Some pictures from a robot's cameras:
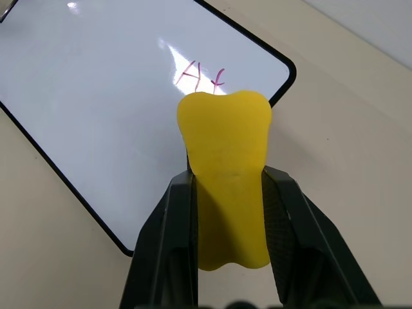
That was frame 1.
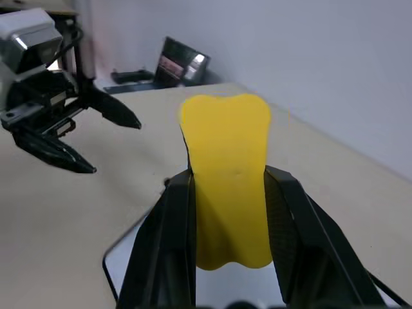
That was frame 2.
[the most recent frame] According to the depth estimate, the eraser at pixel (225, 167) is 9.2 cm from the camera.
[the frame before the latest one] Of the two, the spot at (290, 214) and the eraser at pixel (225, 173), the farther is the eraser at pixel (225, 173).
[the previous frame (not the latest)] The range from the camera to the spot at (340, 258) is 6.1 cm.
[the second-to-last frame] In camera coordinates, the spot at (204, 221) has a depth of 9.4 cm.
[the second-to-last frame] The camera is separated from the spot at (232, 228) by 9.2 cm.
